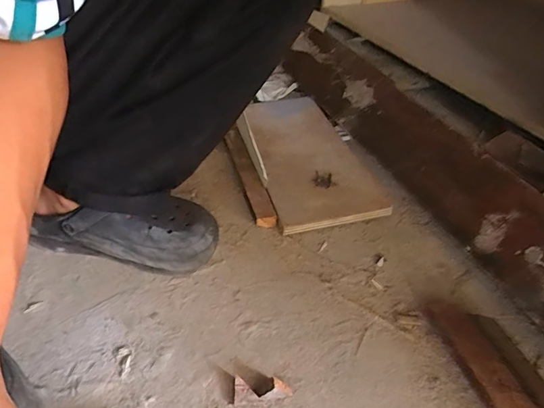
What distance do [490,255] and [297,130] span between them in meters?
0.381

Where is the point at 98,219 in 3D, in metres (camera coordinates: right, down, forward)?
(-0.212, 0.019, 0.503)

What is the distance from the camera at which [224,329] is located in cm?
48.9

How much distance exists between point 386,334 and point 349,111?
0.432 meters

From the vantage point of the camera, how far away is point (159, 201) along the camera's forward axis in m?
0.534

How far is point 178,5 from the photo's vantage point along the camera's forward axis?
0.366 m

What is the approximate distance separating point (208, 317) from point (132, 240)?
5.22 inches

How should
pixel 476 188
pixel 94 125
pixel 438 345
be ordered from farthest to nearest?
pixel 476 188, pixel 438 345, pixel 94 125

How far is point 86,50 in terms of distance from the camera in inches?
15.77

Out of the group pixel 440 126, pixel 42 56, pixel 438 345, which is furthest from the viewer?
pixel 440 126

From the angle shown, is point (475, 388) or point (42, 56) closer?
point (42, 56)

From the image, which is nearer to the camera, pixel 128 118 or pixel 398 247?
pixel 128 118

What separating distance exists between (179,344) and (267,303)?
115 millimetres

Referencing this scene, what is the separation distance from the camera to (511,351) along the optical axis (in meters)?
0.459

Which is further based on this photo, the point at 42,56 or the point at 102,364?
the point at 102,364

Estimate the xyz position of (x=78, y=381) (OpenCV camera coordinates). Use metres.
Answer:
(-0.205, 0.188, 0.435)

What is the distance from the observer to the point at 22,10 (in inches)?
10.30

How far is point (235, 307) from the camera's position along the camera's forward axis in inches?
20.18

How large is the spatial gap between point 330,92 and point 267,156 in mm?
229

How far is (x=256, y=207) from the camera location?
0.613m

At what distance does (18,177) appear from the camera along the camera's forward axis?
275mm

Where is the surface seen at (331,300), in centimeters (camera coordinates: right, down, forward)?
(7.5, 12.2, 52.2)

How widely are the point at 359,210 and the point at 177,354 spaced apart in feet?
1.062
